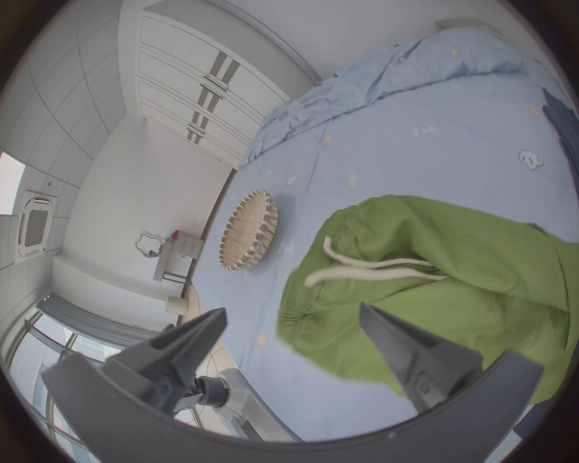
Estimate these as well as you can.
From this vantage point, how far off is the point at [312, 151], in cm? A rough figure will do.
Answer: It's roughly 50 cm from the lens.
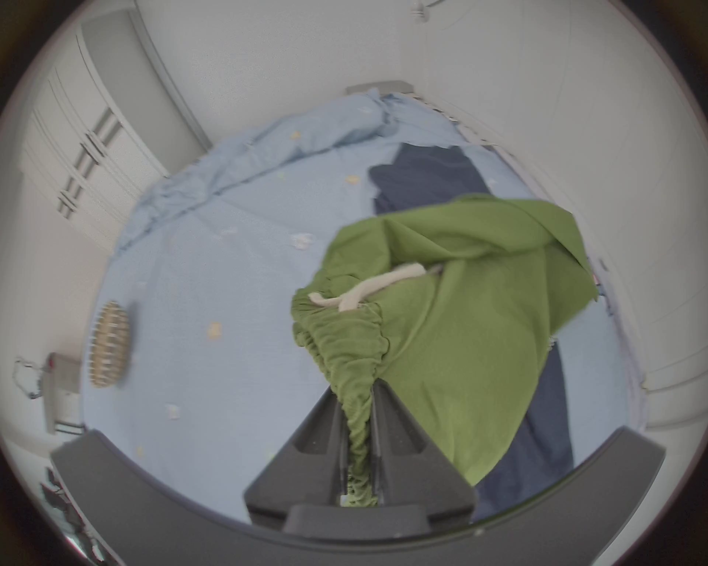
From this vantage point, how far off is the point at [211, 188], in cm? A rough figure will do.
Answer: It's roughly 50 cm from the lens.
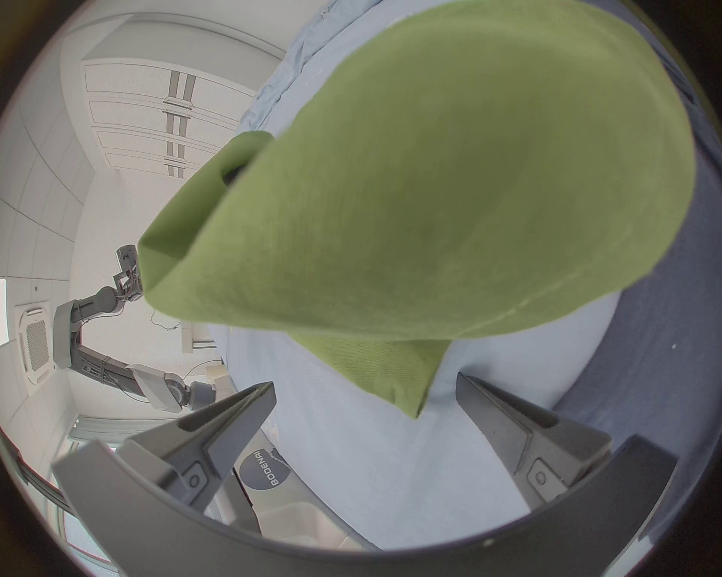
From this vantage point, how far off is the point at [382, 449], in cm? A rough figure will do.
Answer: It's roughly 10 cm from the lens.
